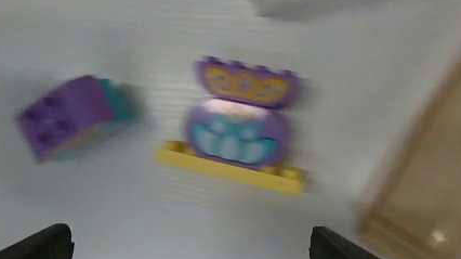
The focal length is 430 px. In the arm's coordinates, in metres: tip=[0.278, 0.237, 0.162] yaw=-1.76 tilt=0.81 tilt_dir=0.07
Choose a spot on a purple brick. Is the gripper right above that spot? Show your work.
Purple brick: pixel (62, 116)
Going straight down, the gripper lands at: (254, 188)
Error right in the picture ≈ -0.107 m
Error up in the picture ≈ 0.047 m
Picture right, in the arm's axes = (cos(yaw), sin(yaw)) = (cos(-1.76), sin(-1.76)) = (-0.188, -0.982)
Picture up, in the arm's axes = (-sin(yaw), cos(yaw)) = (0.982, -0.188)
Move = error right × picture right + error up × picture up = -0.107 × (-0.188, -0.982) + 0.047 × (0.982, -0.188) = (0.066, 0.096) m
Goal = tip + move = (0.278, 0.237) + (0.066, 0.096) = (0.344, 0.333) m
Length of the move = √(0.066² + 0.096²) = 0.116 m
Lined up (within 0.02 m)? 0.116 ≥ 0.02, so no
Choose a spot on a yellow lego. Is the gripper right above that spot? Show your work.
Yellow lego: pixel (280, 179)
Going straight down, the gripper lands at: (254, 188)
Error right in the picture ≈ 0.021 m
Error up in the picture ≈ 0.009 m
Picture right, in the arm's axes = (cos(yaw), sin(yaw)) = (cos(-1.76), sin(-1.76)) = (-0.188, -0.982)
Picture up, in the arm's axes = (-sin(yaw), cos(yaw)) = (0.982, -0.188)
Move = error right × picture right + error up × picture up = 0.021 × (-0.188, -0.982) + 0.009 × (0.982, -0.188) = (0.005, -0.022) m
Goal = tip + move = (0.278, 0.237) + (0.005, -0.022) = (0.283, 0.215) m
Length of the move = √(0.005² + (-0.022)²) = 0.023 m
Lined up (within 0.02 m)? 0.023 ≥ 0.02, so no
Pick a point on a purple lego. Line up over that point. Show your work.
Purple lego: pixel (264, 87)
Going straight down, the gripper lands at: (254, 188)
Error right in the picture ≈ 0.010 m
Error up in the picture ≈ 0.064 m
Picture right, in the arm's axes = (cos(yaw), sin(yaw)) = (cos(-1.76), sin(-1.76)) = (-0.188, -0.982)
Picture up, in the arm's axes = (-sin(yaw), cos(yaw)) = (0.982, -0.188)
Move = error right × picture right + error up × picture up = 0.010 × (-0.188, -0.982) + 0.064 × (0.982, -0.188) = (0.061, -0.022) m
Goal = tip + move = (0.278, 0.237) + (0.061, -0.022) = (0.339, 0.215) m
Length of the move = √(0.061² + (-0.022)²) = 0.065 m
Lined up already (within 0.02 m)? 0.065 ≥ 0.02, so no
